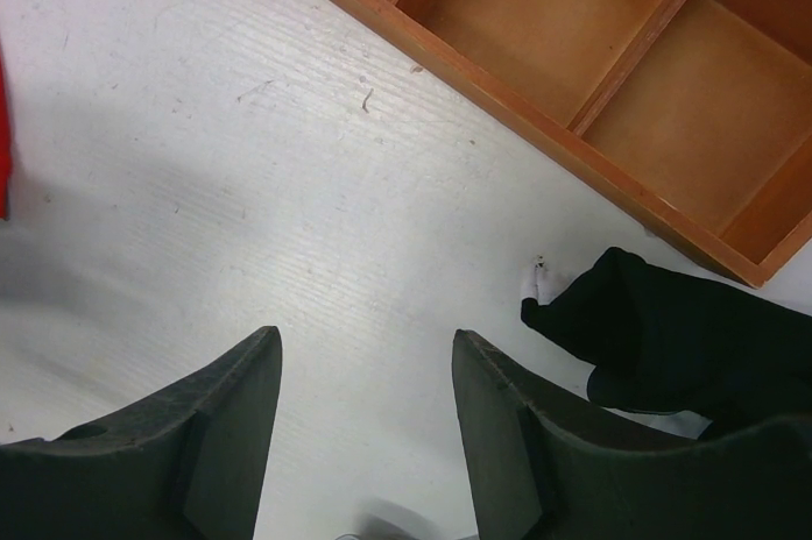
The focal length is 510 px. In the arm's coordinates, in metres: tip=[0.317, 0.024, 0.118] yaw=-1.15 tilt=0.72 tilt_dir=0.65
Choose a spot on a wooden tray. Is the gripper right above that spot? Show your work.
Wooden tray: at (696, 99)
Where the gripper would land: (410, 277)
Gap right in the picture ~ 0.124 m
Gap up in the picture ~ 0.084 m
Picture right, in the arm's axes = (cos(yaw), sin(yaw)) = (cos(-1.15), sin(-1.15)) = (0.408, -0.913)
Picture up, in the arm's axes = (-sin(yaw), cos(yaw)) = (0.913, 0.408)
Move = gap right * picture right + gap up * picture up = 0.124 * (0.408, -0.913) + 0.084 * (0.913, 0.408) = (0.127, -0.079) m
Goal = tip + move = (0.317, 0.024) + (0.127, -0.079) = (0.444, -0.055) m
Length of the move = sqrt(0.127**2 + (-0.079)**2) = 0.150 m
Lined up (within 0.02 m)? 0.150 >= 0.02, so no
